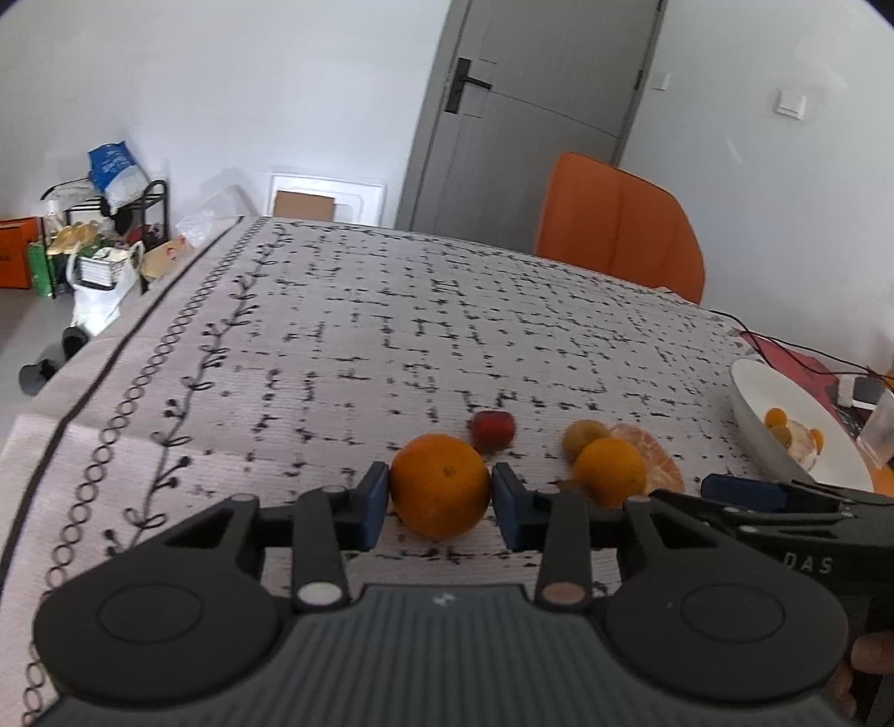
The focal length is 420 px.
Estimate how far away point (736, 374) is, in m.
0.313
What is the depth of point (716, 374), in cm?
37.9
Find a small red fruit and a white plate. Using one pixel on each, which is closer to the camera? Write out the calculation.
Small red fruit: at (491, 430), depth ≈ 20.6 cm
White plate: at (759, 387), depth ≈ 33.6 cm
Depths: 20.6 < 33.6
Answer: small red fruit
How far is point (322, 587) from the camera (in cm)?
6.1
